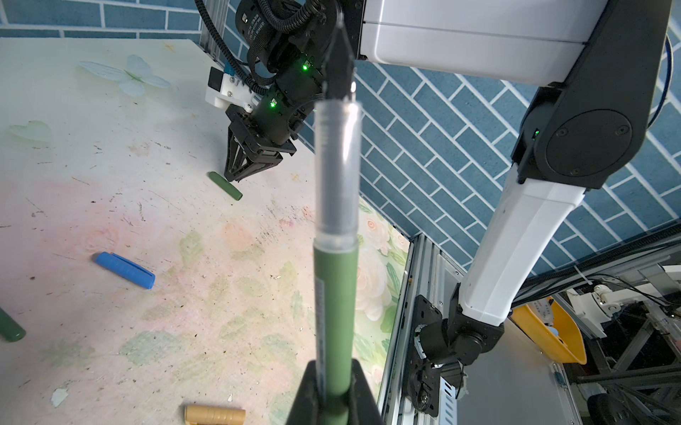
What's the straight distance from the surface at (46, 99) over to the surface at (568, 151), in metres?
0.586 metres
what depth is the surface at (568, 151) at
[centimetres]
18.6 centimetres
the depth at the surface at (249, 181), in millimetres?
432 millimetres
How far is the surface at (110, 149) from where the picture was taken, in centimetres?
32.7 centimetres
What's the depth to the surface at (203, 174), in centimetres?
38.9 centimetres
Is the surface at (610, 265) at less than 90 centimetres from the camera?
yes
